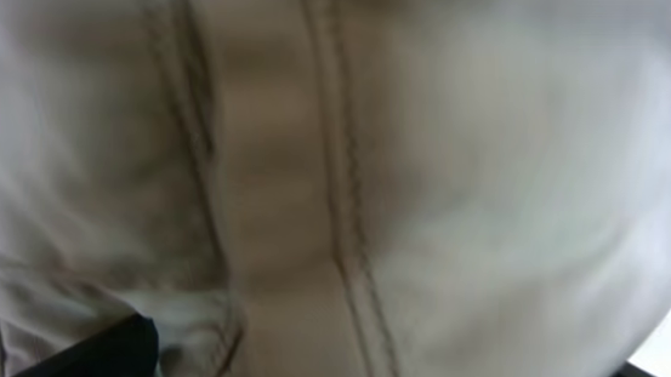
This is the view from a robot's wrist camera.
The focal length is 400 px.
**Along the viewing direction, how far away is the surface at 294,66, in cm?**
approximately 8.2 centimeters

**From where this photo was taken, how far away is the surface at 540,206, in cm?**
approximately 9.3 centimeters

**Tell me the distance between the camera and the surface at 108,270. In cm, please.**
approximately 9.0 centimeters

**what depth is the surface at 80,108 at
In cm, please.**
approximately 8.4 centimeters

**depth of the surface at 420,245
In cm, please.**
approximately 9.1 centimeters

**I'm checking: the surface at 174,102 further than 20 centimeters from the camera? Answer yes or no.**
no

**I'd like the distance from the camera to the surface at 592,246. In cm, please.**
approximately 9.7 centimeters

